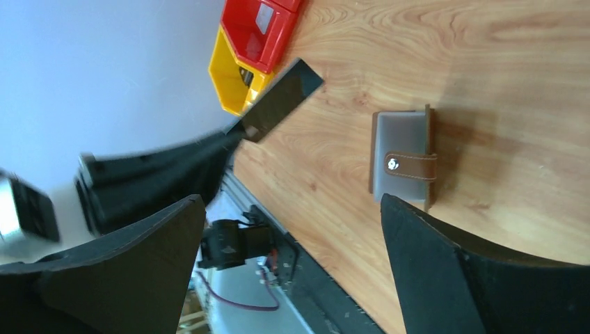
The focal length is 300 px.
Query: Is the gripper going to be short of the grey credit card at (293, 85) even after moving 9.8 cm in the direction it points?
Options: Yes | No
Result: Yes
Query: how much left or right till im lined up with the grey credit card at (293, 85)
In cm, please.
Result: right: 0.7 cm
